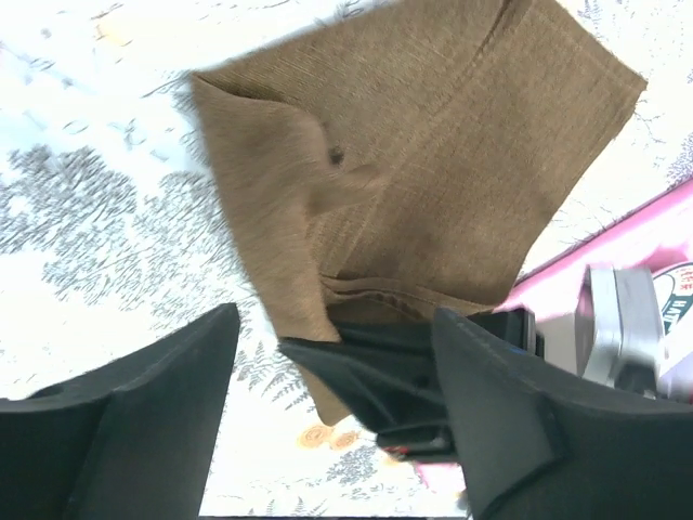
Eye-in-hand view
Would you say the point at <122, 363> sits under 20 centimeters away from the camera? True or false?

True.

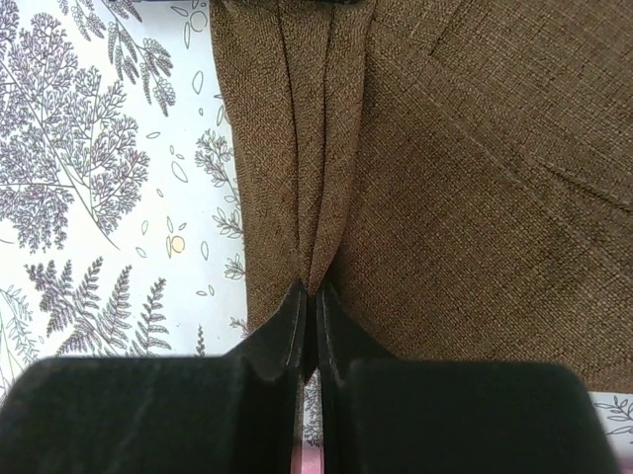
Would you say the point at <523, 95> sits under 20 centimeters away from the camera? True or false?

True.

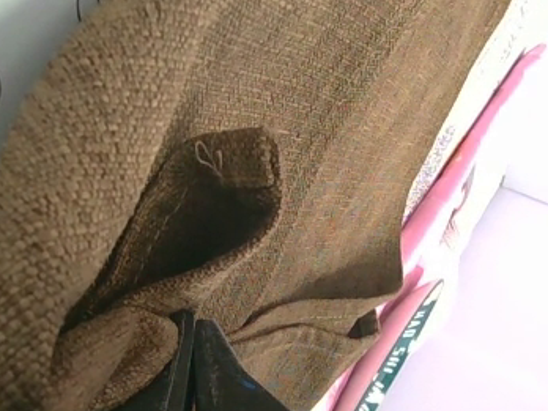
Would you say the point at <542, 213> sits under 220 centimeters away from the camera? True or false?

True.

